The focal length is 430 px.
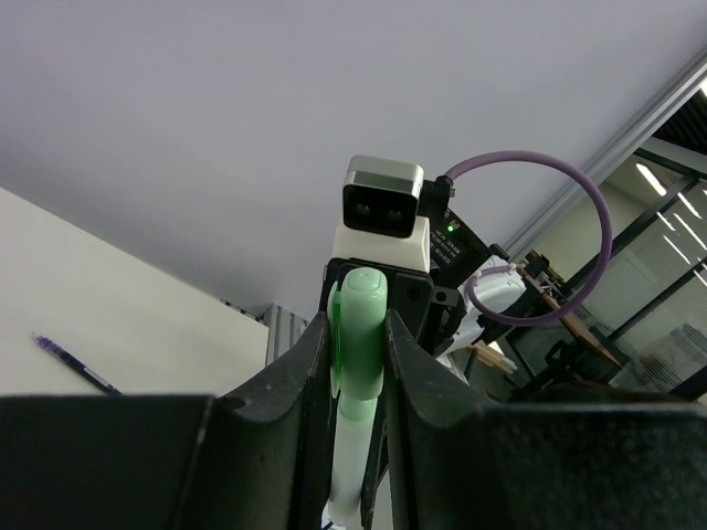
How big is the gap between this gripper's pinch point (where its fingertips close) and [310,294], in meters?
0.681

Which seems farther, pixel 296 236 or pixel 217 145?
pixel 296 236

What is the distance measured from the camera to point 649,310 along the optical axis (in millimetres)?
4112

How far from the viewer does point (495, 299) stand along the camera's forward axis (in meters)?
0.525

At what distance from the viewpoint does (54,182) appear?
2.177 ft

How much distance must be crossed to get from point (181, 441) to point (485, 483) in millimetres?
23

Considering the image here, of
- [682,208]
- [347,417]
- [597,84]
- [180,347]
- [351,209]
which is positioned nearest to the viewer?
[347,417]

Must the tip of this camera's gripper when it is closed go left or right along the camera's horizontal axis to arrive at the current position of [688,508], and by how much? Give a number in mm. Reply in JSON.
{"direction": "right", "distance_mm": 25}

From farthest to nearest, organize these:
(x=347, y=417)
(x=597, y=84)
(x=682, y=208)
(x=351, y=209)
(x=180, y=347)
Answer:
1. (x=682, y=208)
2. (x=597, y=84)
3. (x=180, y=347)
4. (x=351, y=209)
5. (x=347, y=417)

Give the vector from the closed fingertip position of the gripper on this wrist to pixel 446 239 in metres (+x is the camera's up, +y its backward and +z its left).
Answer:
(0.039, -0.165, -0.065)

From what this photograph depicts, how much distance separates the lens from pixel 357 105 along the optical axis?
0.661 m

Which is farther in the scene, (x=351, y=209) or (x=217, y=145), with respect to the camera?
(x=217, y=145)

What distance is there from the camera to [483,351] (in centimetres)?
121.7

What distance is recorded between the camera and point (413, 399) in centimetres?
7.7

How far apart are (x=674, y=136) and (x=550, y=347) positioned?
8.837 feet

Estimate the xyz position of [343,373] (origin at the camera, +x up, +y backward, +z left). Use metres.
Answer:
(-0.035, -0.142, 0.006)

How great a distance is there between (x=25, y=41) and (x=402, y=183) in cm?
63.7

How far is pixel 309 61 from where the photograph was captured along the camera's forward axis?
0.623m

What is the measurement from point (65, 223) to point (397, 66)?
533 mm

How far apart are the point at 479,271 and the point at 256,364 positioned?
0.366 m

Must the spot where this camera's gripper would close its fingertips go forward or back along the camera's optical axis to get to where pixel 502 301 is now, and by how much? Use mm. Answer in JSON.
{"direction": "forward", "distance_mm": 387}

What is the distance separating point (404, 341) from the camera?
0.114 meters

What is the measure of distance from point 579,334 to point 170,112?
10.792ft

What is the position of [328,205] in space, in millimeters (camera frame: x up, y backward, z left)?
(104, -738, 53)

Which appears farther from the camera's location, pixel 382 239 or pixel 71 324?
pixel 71 324

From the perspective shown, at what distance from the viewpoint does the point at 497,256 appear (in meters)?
0.567

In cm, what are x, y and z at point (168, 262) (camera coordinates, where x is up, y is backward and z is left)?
(0.8, -75.2, 33.4)
